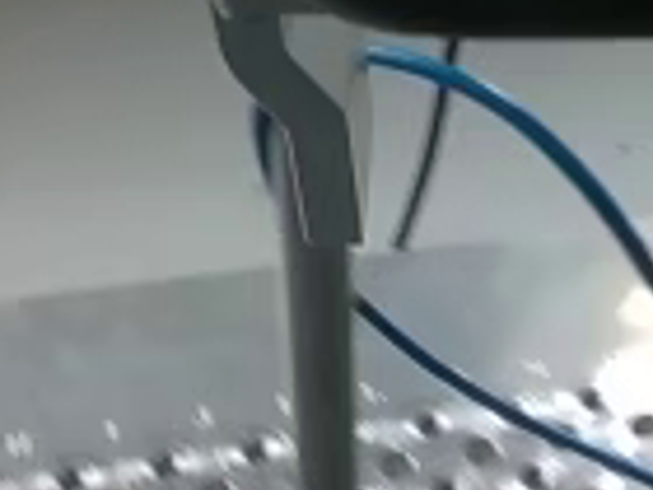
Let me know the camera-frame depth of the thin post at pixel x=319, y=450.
24.9 cm

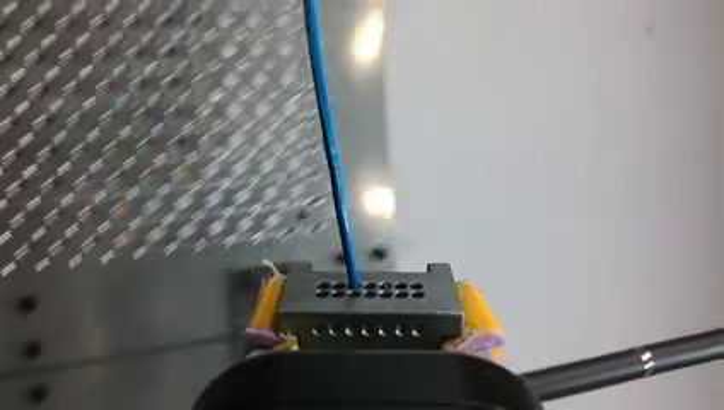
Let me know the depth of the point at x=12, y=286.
33.5 cm

